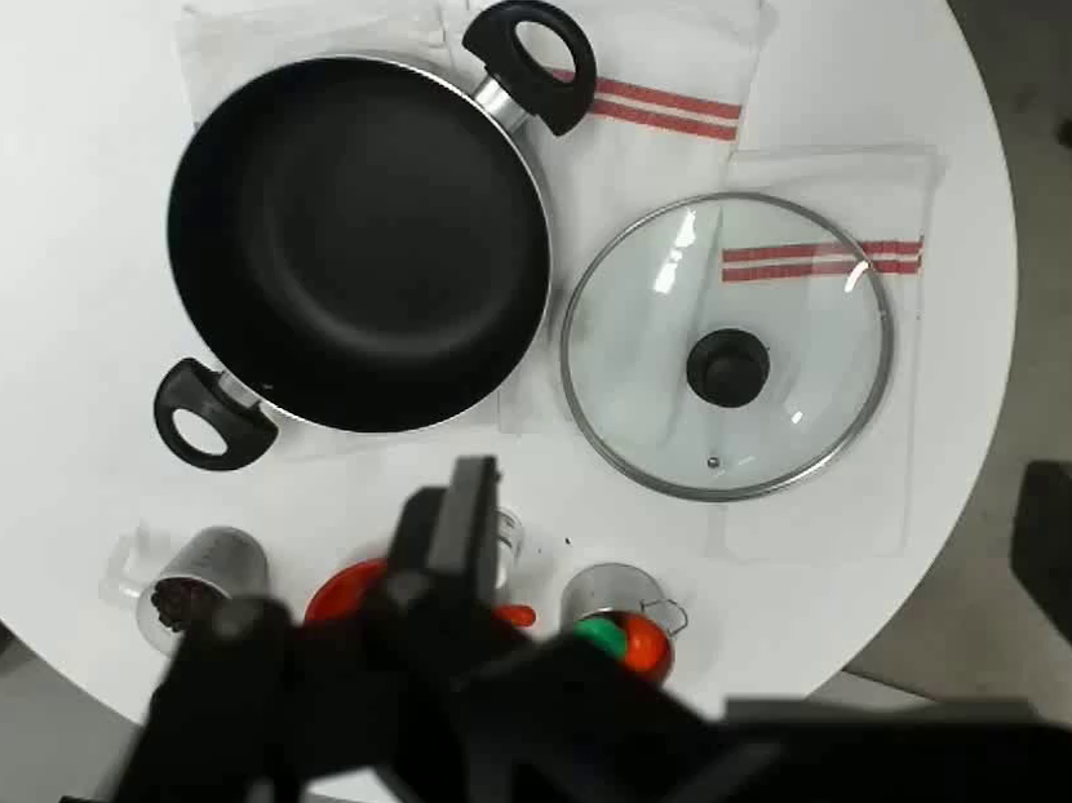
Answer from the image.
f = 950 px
In normalised coordinates running from -1 at the left edge to +1 at the right edge, is the pot at pixel <360, 247>'s horizontal coordinate negative or positive?
A) positive B) negative
B
Which side edge of the image, left or right, would the pot at pixel <360, 247> reach first if pushed sideways along the shortest route out?
A) left B) right
A
